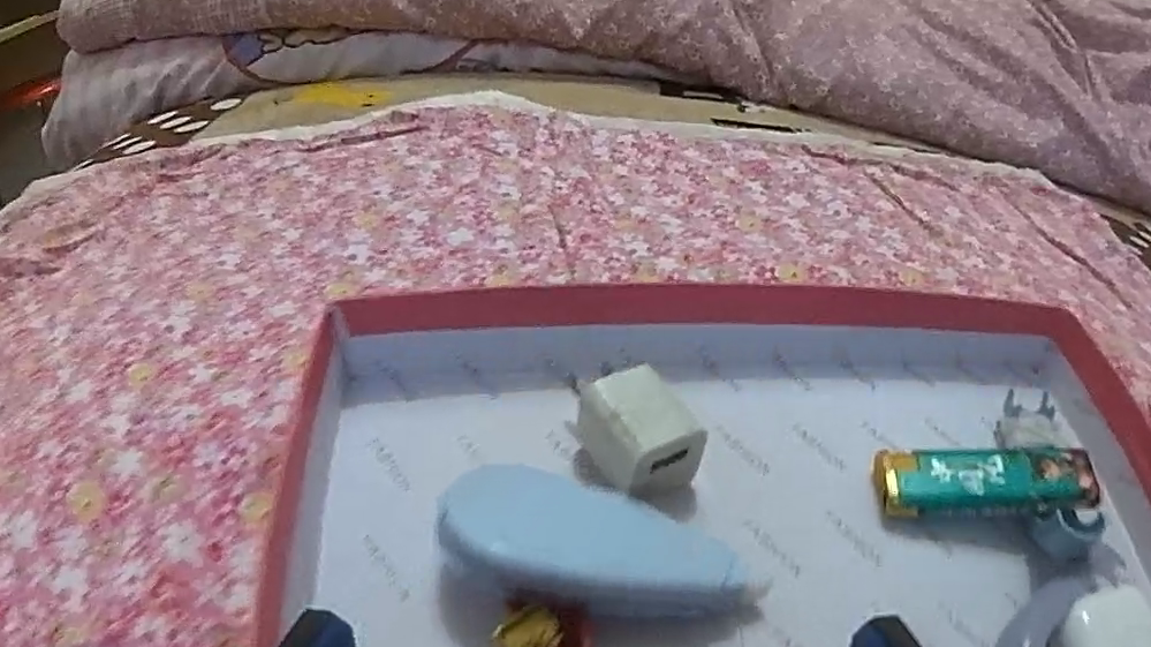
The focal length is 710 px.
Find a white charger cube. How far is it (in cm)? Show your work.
Location: (642, 439)
Endpoints: (595, 379), (679, 487)
Apparent size = √((679 − 595)² + (487 − 379)²) = 137 px
Physical size ≈ 3.8 cm
Distance = focal length × physical size ÷ apparent size = 710 × 3.8 ÷ 137 = 19.7 cm
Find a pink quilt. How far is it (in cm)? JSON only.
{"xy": [60, 445], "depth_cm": 19.0}
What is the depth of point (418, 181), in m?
0.351
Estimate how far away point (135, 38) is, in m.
0.548
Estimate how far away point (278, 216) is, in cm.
34.0
